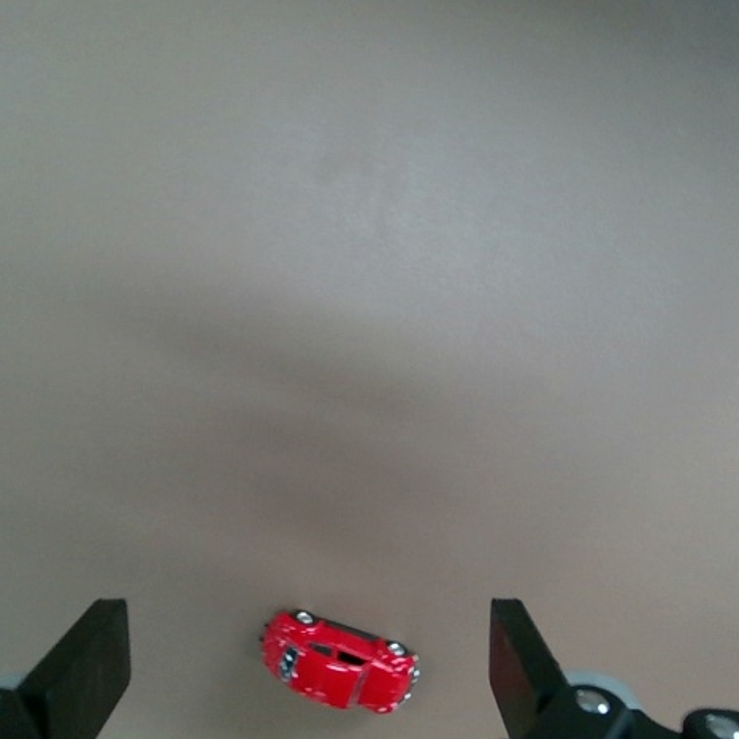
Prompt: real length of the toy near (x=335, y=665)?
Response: About 10.7 centimeters

